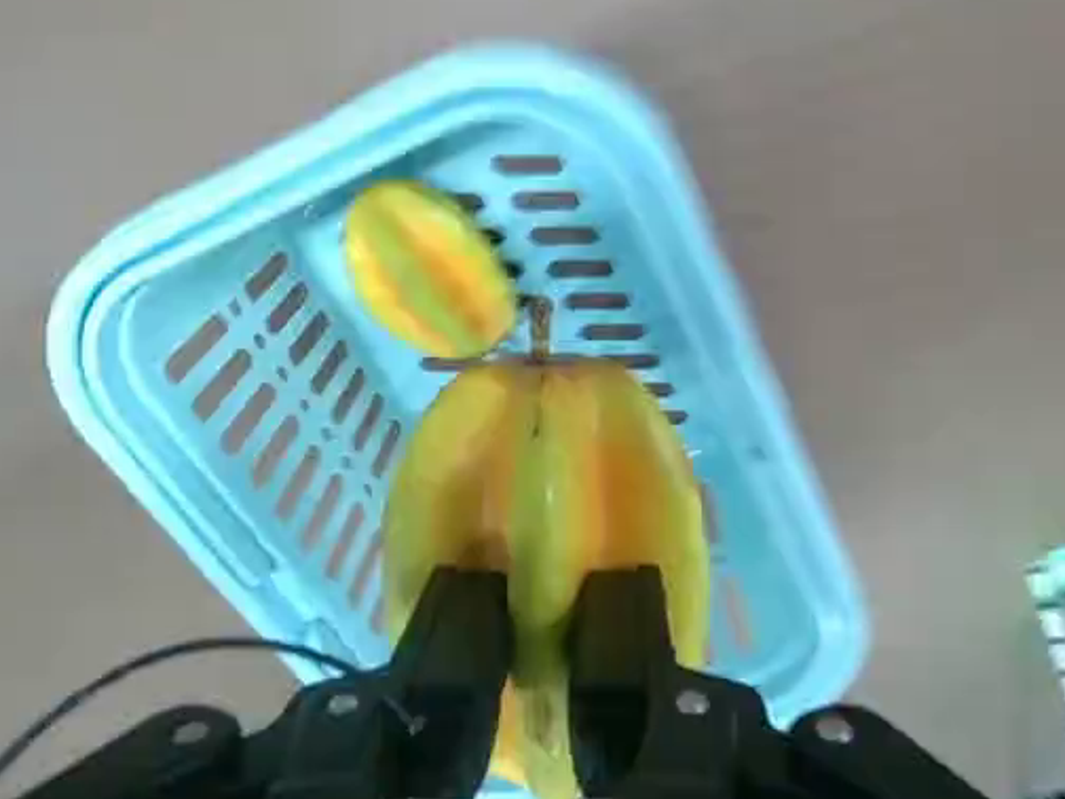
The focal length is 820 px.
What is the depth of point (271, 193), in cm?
24.9
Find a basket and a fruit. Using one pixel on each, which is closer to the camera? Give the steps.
Basket: pixel (218, 362), depth ≈ 34.3 cm
Fruit: pixel (425, 267), depth ≈ 39.2 cm
Compare the depths: 34.3 < 39.2
Closer to the camera: basket
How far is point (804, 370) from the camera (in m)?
0.496
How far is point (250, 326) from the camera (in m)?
0.372
